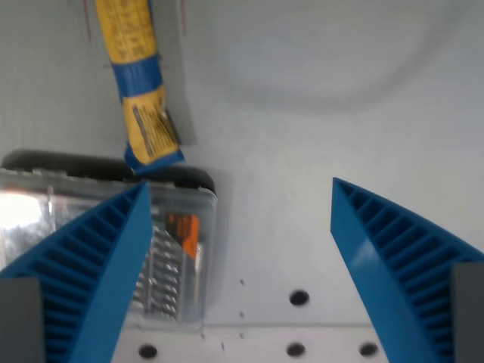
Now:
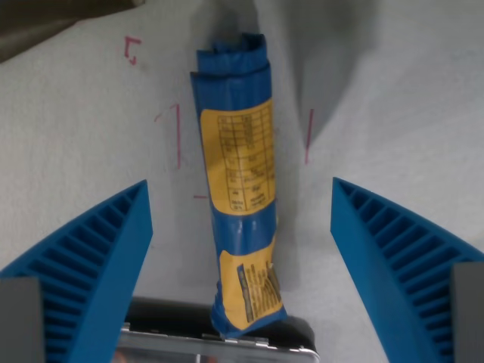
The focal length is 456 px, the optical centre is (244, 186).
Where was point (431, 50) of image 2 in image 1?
out of view
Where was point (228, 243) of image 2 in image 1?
[123, 89]
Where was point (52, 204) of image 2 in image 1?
[1, 78]
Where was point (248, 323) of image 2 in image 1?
[149, 158]
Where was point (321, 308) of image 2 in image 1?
[216, 160]
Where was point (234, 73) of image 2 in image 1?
out of view
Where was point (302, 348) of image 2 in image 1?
[200, 187]
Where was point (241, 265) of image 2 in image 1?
[135, 106]
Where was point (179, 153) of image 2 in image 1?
[89, 31]
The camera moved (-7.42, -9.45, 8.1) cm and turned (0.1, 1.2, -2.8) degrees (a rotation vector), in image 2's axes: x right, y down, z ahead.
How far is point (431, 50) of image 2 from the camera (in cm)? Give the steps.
Match in image 1: out of view, so can't triangulate
Depth: about 21.2 cm
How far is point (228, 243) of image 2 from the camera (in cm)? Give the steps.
Match in image 1: (123, 89)
Lens distortion: small
Without the rotation = (123, 89) rotated by (-0.1, -1.2, 2.8) degrees = (118, 83)
Disparity in y = 83 - 243 = -160 px
Pixels from centre = 83 - 186 = -103 px
Depth = (focal length * move down - pixels from centre * move ahead) / disparity = (456 * (-9.45) - (-103) * 8.1) / (-160) = (-4309.2 - (-834.3)) / (-160) = -3474.9 / (-160) = 21.7 cm
